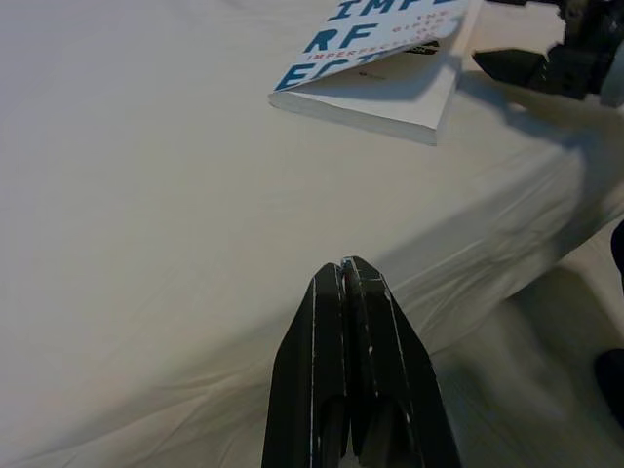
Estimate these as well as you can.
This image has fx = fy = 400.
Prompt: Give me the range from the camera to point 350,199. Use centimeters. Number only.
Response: 27.7

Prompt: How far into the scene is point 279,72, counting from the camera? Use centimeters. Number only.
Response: 35.0

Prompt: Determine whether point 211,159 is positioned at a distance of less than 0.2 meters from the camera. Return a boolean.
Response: False

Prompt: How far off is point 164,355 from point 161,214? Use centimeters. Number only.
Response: 10.1

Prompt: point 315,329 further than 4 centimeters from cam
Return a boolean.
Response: True

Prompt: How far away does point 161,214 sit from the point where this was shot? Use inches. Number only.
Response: 11.1

